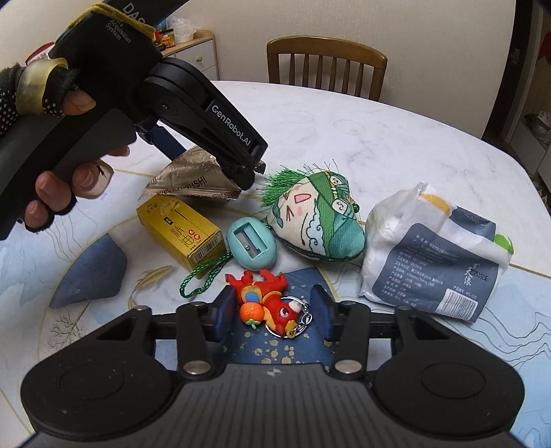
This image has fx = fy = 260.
How far off is the red fish keychain at pixel 267,303 from whoever took this picture?
[A] 0.154 m [B] 0.106 m
Answer:
A
Tell me the distance from the camera to the teal pencil sharpener at pixel 250,243.
[A] 0.037 m [B] 0.017 m [C] 0.174 m [D] 0.080 m
Answer:
C
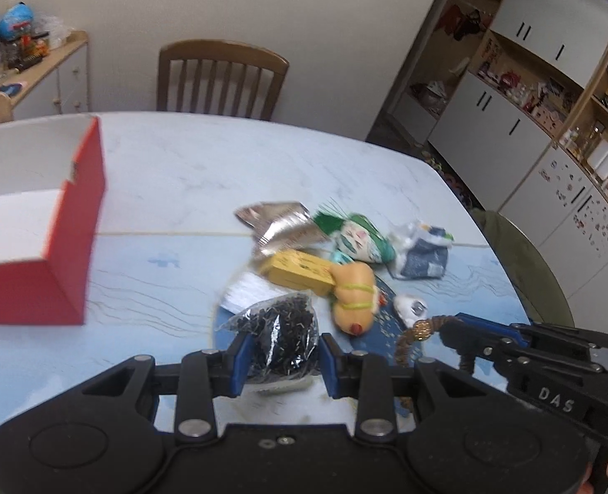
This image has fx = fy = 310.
How far off is the open red box at pixel 69,249 from whoever took this picture?
[A] 1.122 m [B] 0.366 m [C] 0.641 m [D] 0.209 m
Answer:
D
Tell me the distance from the camera to the spot at pixel 212,104.
[A] 0.750 m [B] 1.053 m
Answer:
B
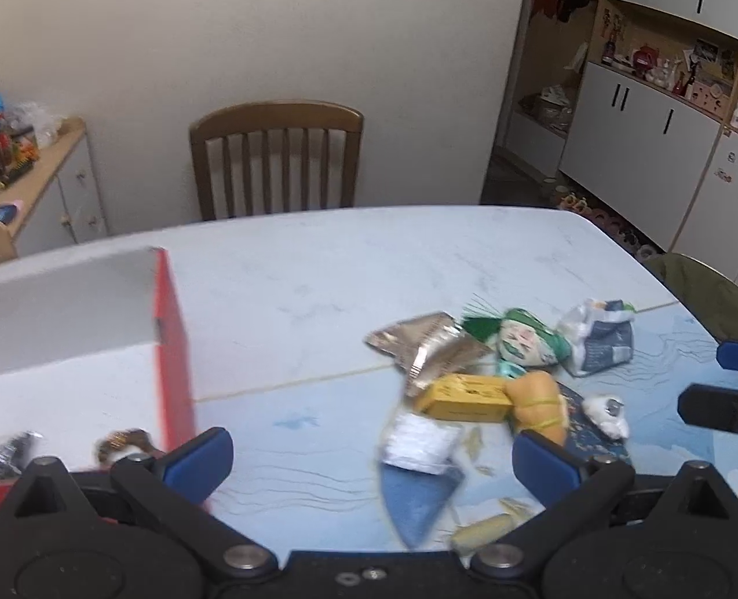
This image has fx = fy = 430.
How far off is the spot at pixel 387,84 from whoever took this picture?
[A] 1.170 m [B] 2.550 m
Answer:
A
Tell me the distance from the camera to the spot at pixel 680,406.
[A] 0.334 m [B] 0.153 m
Answer:
B
